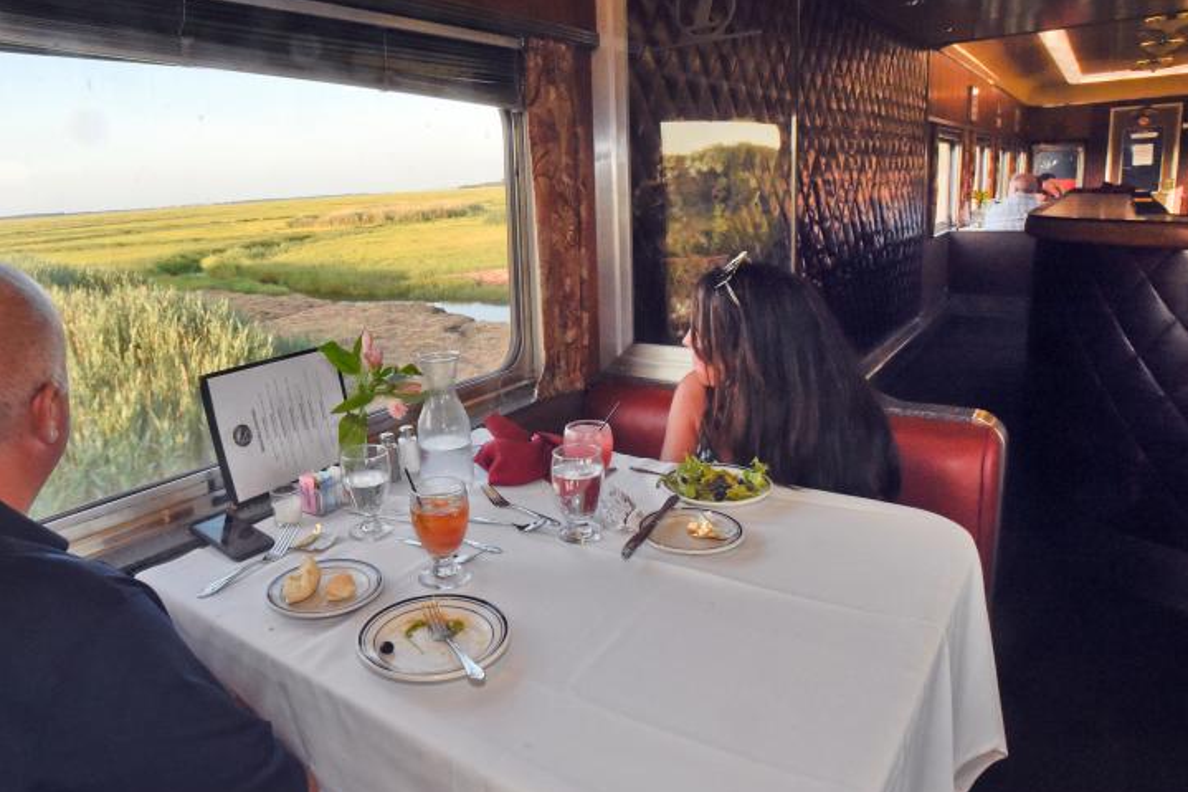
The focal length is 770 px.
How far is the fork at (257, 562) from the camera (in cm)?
148.5
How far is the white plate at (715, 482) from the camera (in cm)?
144.4
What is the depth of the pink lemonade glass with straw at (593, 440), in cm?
162.2
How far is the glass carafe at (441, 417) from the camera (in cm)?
176.2
